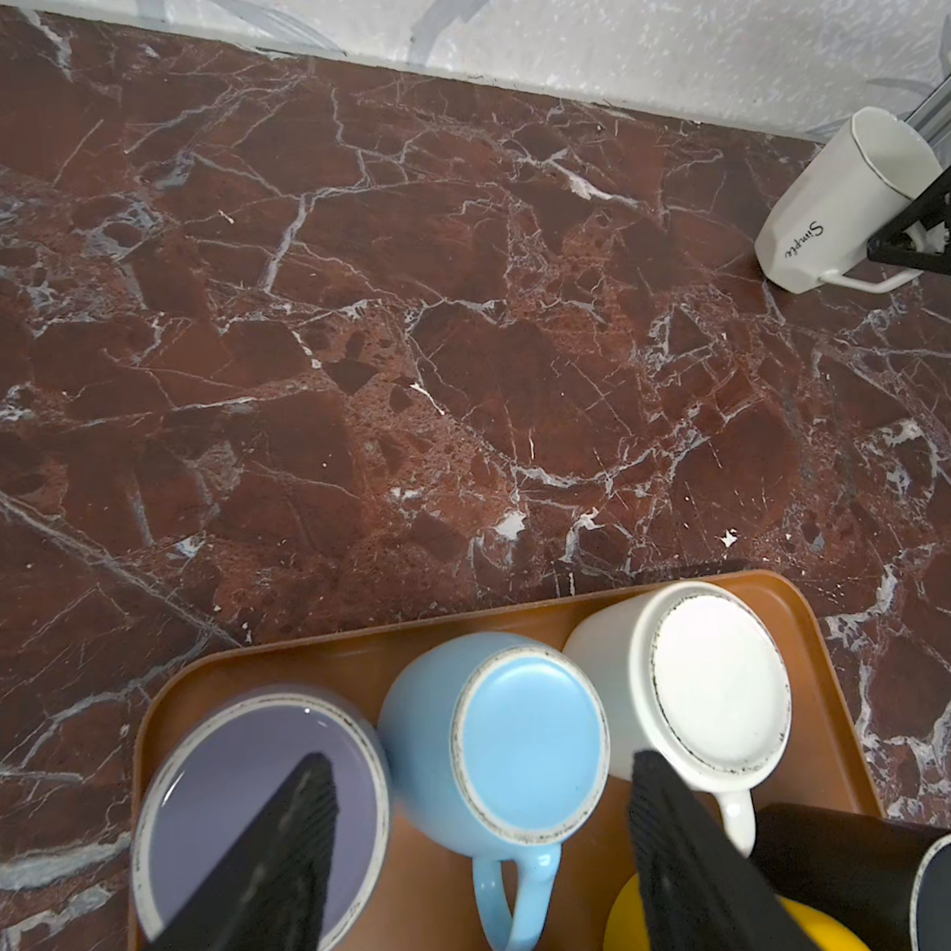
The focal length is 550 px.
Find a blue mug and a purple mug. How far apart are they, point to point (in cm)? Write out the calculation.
Blue mug: at (494, 733), depth: about 18.3 cm
Purple mug: at (222, 773), depth: about 17.2 cm
Difference across the image: about 8.6 cm
Depth difference = 18.3 - 17.2 = 1.1 cm
Total distance = sqrt(difference across the image^2 + depth difference^2) = sqrt(8.6^2 + 1.1^2) = 8.7 cm
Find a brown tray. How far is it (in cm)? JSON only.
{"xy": [418, 923], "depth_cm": 24.3}
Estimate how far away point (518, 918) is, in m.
0.197
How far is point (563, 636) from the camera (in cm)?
31.1
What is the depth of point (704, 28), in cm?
51.6
